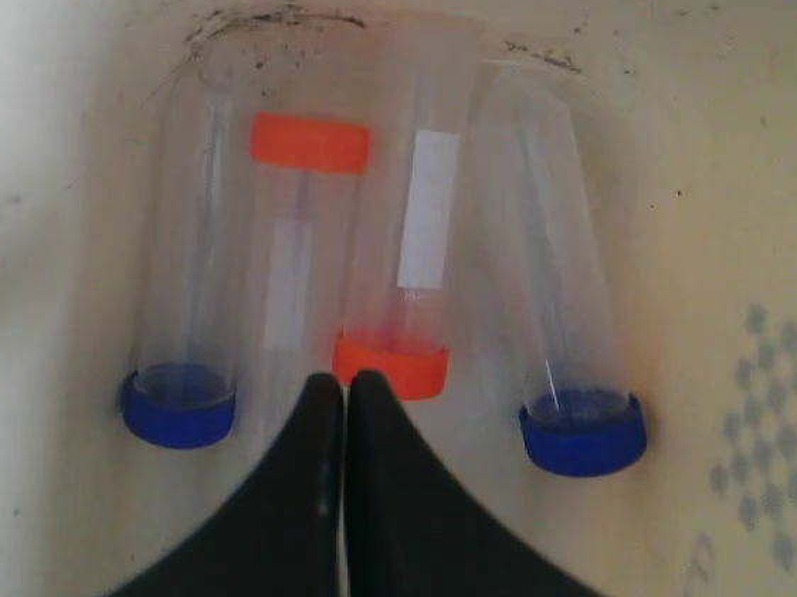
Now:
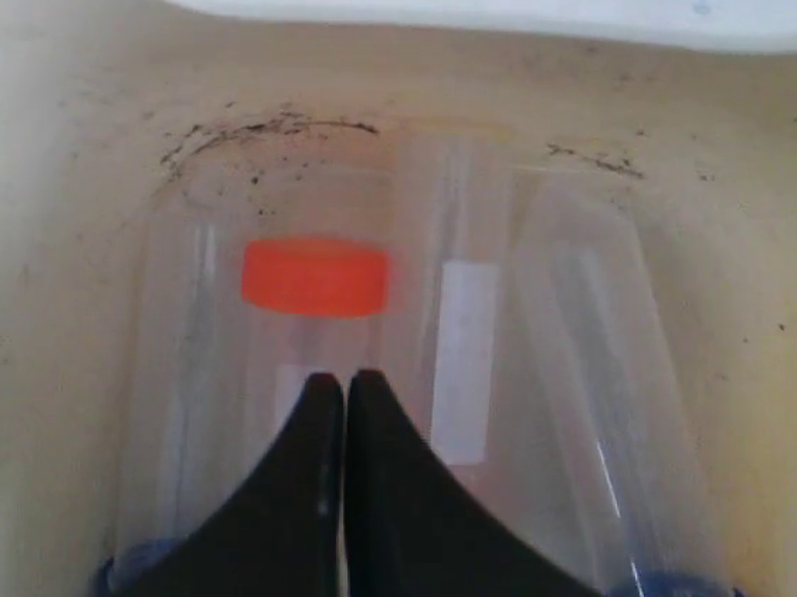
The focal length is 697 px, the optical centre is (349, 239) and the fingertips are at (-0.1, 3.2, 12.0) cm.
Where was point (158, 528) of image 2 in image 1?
[173, 353]
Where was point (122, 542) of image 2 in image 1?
[145, 359]
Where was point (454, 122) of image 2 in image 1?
[430, 18]
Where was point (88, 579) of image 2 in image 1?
[117, 384]
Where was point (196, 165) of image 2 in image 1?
[211, 47]
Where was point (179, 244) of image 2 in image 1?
[194, 117]
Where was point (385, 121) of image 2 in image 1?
[372, 15]
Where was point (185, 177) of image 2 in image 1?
[201, 58]
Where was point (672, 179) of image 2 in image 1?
[603, 73]
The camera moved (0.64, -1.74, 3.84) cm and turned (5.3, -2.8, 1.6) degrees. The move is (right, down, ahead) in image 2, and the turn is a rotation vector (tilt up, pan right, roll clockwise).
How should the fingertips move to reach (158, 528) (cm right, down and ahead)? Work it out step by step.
In image 1: (173, 353)
Lens distortion: small
With the camera's turn undone = (173, 353) rotated by (-5.3, 2.8, -1.6) degrees = (210, 423)
Shift in y = 423 − 528 = -105 px
Pixels from centre = 423 − 239 = 184 px
Depth = (focal length × move down − pixels from centre × move ahead) ÷ shift = (697 × (-1.74) − 184 × 3.84) ÷ (-105) = (-1212.78 − 706.56) ÷ (-105) = -1919.34 ÷ (-105) = 18.3 cm
Right of the camera = (x − centre x) × depth ÷ focal length = (158 − 349) × 18.3 ÷ 697 = -5.0 cm
Down from the camera = (y − centre y) × depth ÷ focal length = (528 − 239) × 18.3 ÷ 697 = 7.6 cm
Offset = (right, down, depth) − fingertips = (-5.0, 7.6, 18.3) − (-0.1, 3.2, 12.0) = (-4.9, 4.4, 6.3) cm
Is that point where the fingertips would close? no
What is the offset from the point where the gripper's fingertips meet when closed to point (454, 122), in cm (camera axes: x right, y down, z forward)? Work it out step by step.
In image 1: (430, 18)
Lens distortion: small
With the camera's turn undone = (430, 18) rotated by (-5.3, 2.8, -1.6) degrees = (457, 83)
Shift in y = 83 − 122 = -39 px
Pixels from centre = 83 − 239 = -156 px
Depth = (focal length × move down − pixels from centre × move ahead) ÷ shift = (697 × (-1.74) − (-156) × 3.84) ÷ (-39) = (-1212.78 − (-599.04)) ÷ (-39) = -613.74 ÷ (-39) = 15.7 cm
Right of the camera = (x − centre x) × depth ÷ focal length = (454 − 349) × 15.7 ÷ 697 = 2.4 cm
Down from the camera = (y − centre y) × depth ÷ focal length = (122 − 239) × 15.7 ÷ 697 = -2.6 cm
Offset = (right, down, depth) − fingertips = (2.4, -2.6, 15.7) − (-0.1, 3.2, 12.0) = (2.5, -5.8, 3.7) cm
Is that point where the fingertips would close? no
